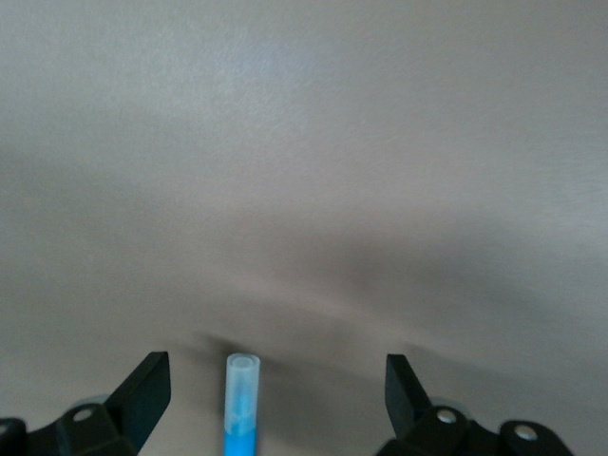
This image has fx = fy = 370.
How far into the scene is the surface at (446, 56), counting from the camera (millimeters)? Approx. 147mm
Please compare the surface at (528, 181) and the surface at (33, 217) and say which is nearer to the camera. The surface at (528, 181)
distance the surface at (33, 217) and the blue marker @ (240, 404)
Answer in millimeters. Approx. 136mm
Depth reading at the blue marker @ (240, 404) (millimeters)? Approx. 172mm
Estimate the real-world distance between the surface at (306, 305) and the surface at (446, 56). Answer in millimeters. Approx. 121mm
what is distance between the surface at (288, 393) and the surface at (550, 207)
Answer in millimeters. Approx. 144mm
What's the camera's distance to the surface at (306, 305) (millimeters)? Approx. 170mm
